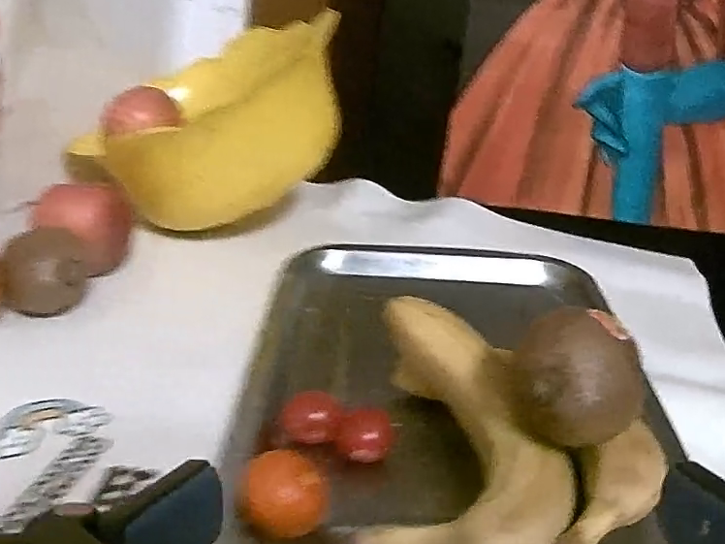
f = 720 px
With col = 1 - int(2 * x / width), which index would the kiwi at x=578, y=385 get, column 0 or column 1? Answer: column 0
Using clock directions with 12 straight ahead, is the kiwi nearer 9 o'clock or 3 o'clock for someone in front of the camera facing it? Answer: 9 o'clock
